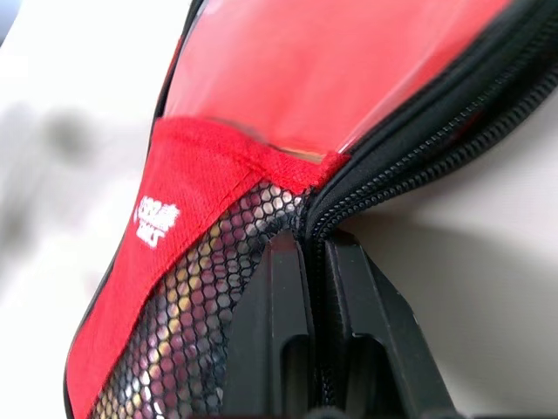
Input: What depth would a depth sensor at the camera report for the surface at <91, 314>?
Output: Approx. 13.9 centimeters
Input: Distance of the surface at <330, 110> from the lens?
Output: Approx. 9.8 centimeters
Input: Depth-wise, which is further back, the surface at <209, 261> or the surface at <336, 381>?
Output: The surface at <209, 261>
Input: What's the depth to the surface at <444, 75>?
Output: Approx. 7.4 centimeters
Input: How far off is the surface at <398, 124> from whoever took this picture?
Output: Approx. 7.6 centimeters
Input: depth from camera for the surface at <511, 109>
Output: Approx. 7.4 centimeters
